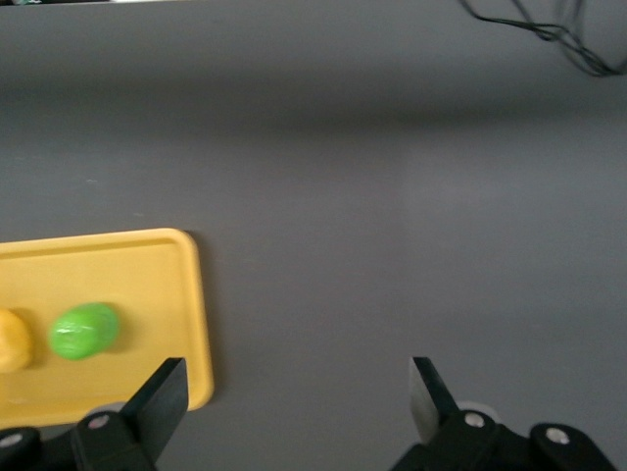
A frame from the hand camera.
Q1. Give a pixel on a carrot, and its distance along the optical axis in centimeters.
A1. I'd need a view that shows the carrot, and this one doesn't.

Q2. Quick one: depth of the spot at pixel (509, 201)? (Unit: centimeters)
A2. 57.6 cm.

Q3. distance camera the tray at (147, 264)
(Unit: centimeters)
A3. 55.2 cm.

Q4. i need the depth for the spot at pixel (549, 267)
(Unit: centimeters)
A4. 58.8 cm.

